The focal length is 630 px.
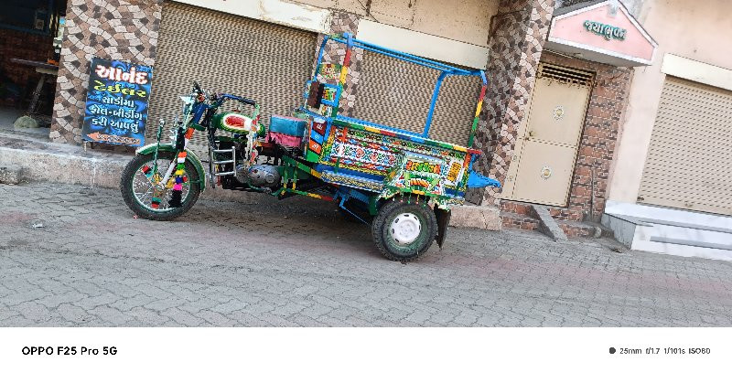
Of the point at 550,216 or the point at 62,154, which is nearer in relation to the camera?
the point at 62,154

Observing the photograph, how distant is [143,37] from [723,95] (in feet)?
33.8

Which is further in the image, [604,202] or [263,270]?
[604,202]

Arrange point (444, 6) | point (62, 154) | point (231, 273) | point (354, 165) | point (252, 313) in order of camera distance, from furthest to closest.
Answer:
point (444, 6) → point (62, 154) → point (354, 165) → point (231, 273) → point (252, 313)

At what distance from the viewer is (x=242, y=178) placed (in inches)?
271

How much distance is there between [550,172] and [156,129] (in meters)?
6.68

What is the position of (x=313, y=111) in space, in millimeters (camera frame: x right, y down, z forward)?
(-593, -841, 7086)

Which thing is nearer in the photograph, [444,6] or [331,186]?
[331,186]

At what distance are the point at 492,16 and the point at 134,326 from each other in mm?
8460

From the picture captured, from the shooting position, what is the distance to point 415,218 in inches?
266

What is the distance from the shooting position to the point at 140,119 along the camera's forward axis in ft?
28.8

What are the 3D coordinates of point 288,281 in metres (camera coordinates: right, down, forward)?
(-0.68, 0.83, 5.51)

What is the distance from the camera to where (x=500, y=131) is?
33.3ft

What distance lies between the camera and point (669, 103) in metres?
11.5

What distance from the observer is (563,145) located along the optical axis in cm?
1114

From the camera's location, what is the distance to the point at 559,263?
848 cm

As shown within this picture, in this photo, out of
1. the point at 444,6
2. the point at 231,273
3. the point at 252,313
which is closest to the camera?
the point at 252,313

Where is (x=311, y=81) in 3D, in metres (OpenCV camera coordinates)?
(-0.62, -1.20, 7.20)

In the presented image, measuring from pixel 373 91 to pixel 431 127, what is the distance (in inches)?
47.6

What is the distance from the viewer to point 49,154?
7793mm

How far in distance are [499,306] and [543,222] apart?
4.99 meters

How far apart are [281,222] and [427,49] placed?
4.21 metres

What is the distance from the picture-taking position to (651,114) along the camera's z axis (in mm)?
11312
